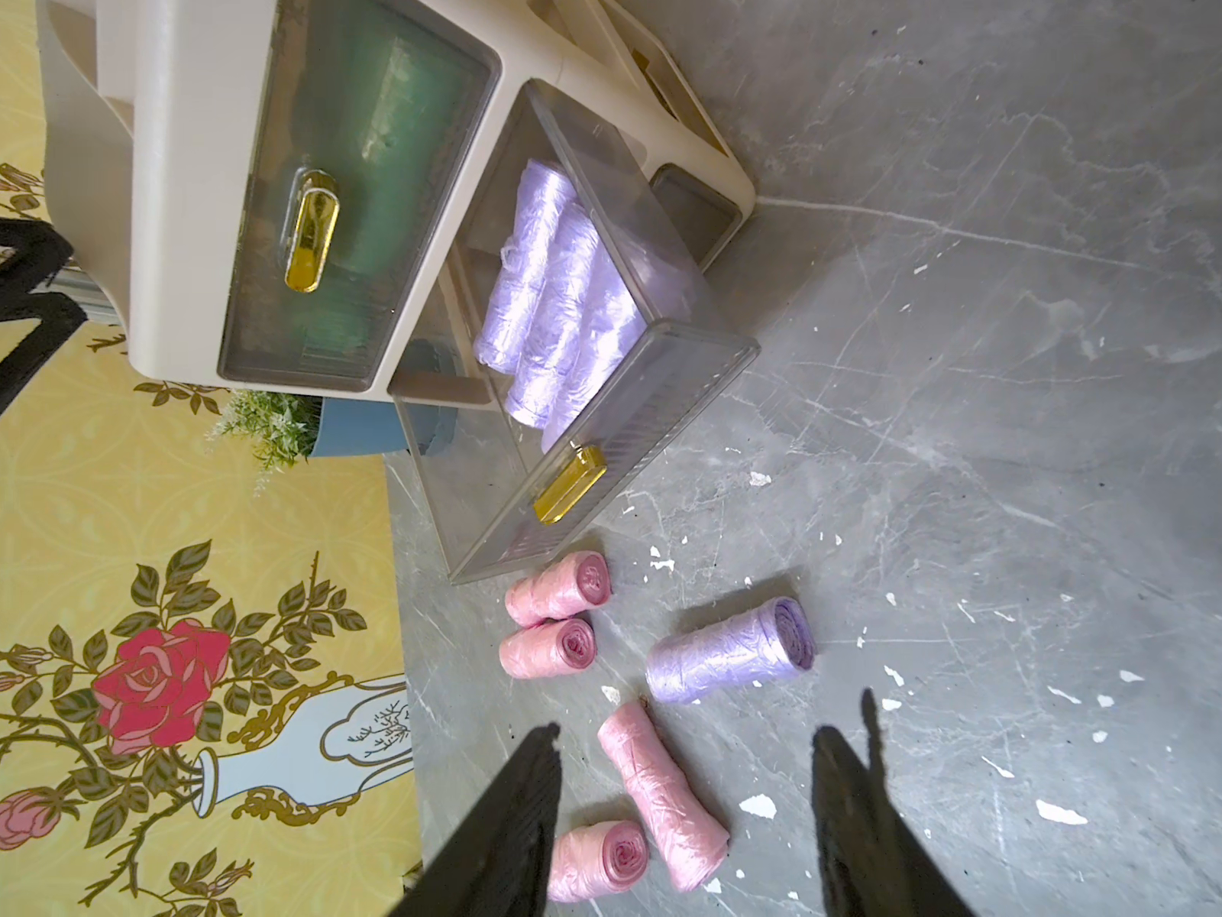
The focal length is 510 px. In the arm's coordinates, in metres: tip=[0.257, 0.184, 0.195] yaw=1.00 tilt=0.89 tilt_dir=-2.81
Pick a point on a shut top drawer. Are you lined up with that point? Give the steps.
Shut top drawer: pixel (366, 183)
Spot straight below the gripper: (967, 596)
Gap right in the image: about -0.168 m
Gap up in the image: about 0.160 m
Image right, in the arm's axes = (cos(yaw), sin(yaw)) = (cos(1.00), sin(1.00)) = (0.540, 0.841)
Image up, in the arm's axes = (-sin(yaw), cos(yaw)) = (-0.841, 0.540)
Move = gap right * image right + gap up * image up = -0.168 * (0.540, 0.841) + 0.160 * (-0.841, 0.540) = (-0.225, -0.055) m
New position = tip + move = (0.257, 0.184) + (-0.225, -0.055) = (0.032, 0.129) m
Distance to move = sqrt((-0.225)^2 + (-0.055)^2) = 0.232 m
Lined up (within 0.02 m)? 0.232 >= 0.02, so no
